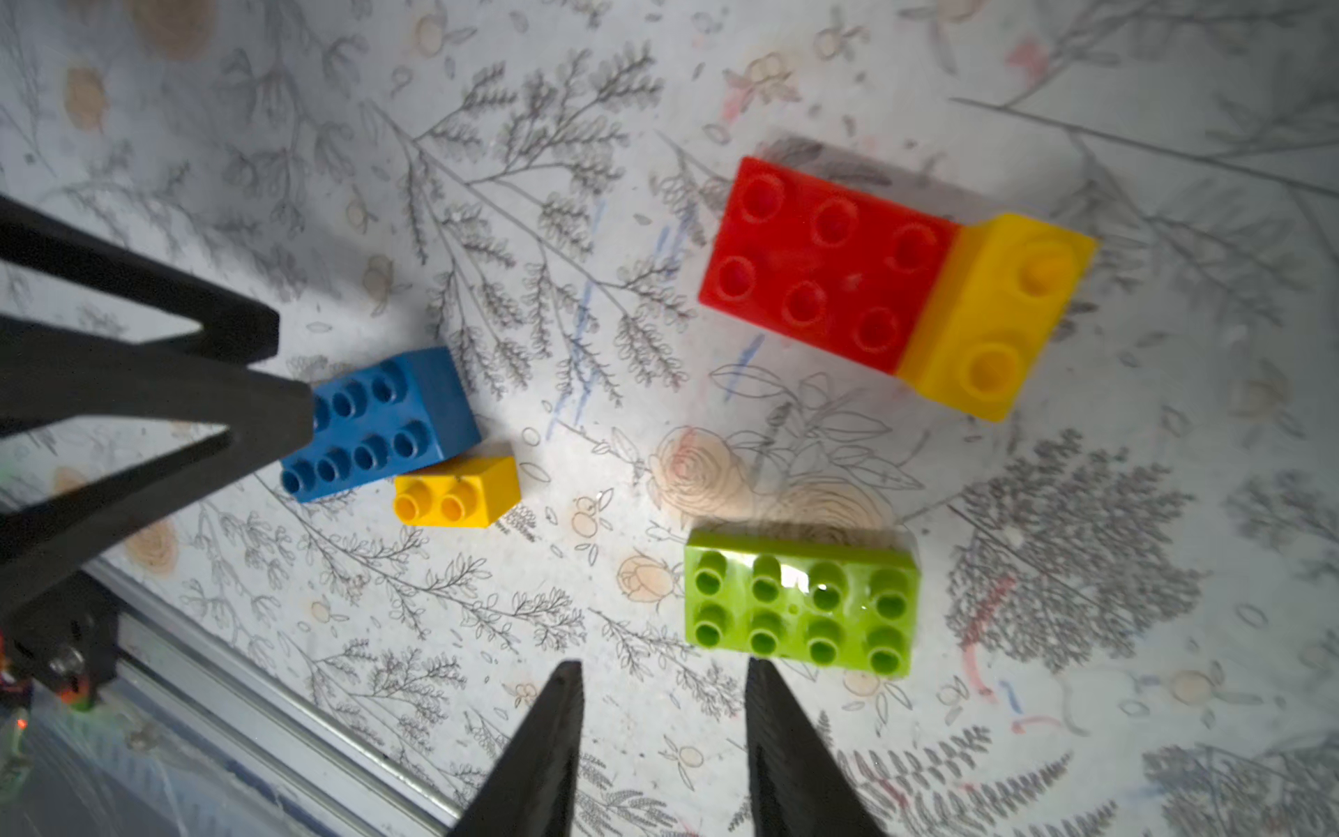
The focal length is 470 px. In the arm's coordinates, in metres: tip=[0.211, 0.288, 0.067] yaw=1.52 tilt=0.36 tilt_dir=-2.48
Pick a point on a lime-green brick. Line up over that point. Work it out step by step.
Lime-green brick: pixel (800, 600)
Spot straight below the gripper: (700, 577)
Offset right in the image ≈ 0.028 m
Offset up in the image ≈ -0.005 m
Image right, in the arm's axes = (cos(yaw), sin(yaw)) = (cos(1.52), sin(1.52)) = (0.051, 0.999)
Image up, in the arm's axes = (-sin(yaw), cos(yaw)) = (-0.999, 0.051)
Move = offset right * image right + offset up * image up = 0.028 * (0.051, 0.999) + (-0.005) * (-0.999, 0.051) = (0.006, 0.028) m
Goal = tip + move = (0.211, 0.288) + (0.006, 0.028) = (0.217, 0.316) m
Length of the move = sqrt(0.006^2 + 0.028^2) = 0.029 m
Lined up already (within 0.02 m)? 0.029 >= 0.02, so no
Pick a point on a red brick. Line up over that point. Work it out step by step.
Red brick: pixel (818, 268)
Spot straight below the gripper: (700, 577)
Offset right in the image ≈ 0.027 m
Offset up in the image ≈ 0.078 m
Image right, in the arm's axes = (cos(yaw), sin(yaw)) = (cos(1.52), sin(1.52)) = (0.051, 0.999)
Image up, in the arm's axes = (-sin(yaw), cos(yaw)) = (-0.999, 0.051)
Move = offset right * image right + offset up * image up = 0.027 * (0.051, 0.999) + 0.078 * (-0.999, 0.051) = (-0.077, 0.031) m
Goal = tip + move = (0.211, 0.288) + (-0.077, 0.031) = (0.134, 0.319) m
Length of the move = sqrt((-0.077)^2 + 0.031^2) = 0.083 m
Lined up already (within 0.02 m)? 0.083 >= 0.02, so no
